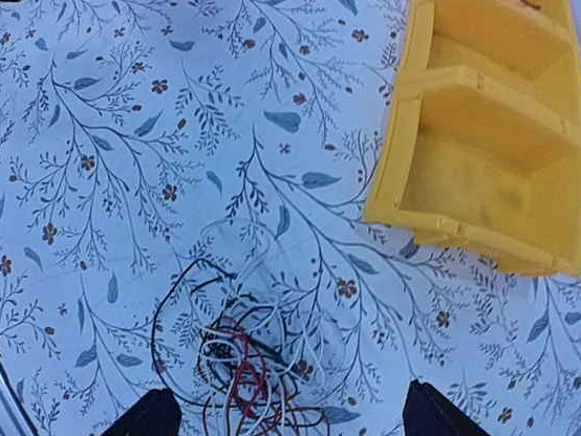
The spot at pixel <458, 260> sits 28.6 cm from the camera.
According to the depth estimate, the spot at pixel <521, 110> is 22.9 cm from the camera.
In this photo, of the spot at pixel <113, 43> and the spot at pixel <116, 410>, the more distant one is the spot at pixel <113, 43>.
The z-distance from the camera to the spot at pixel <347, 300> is 27.6 cm.
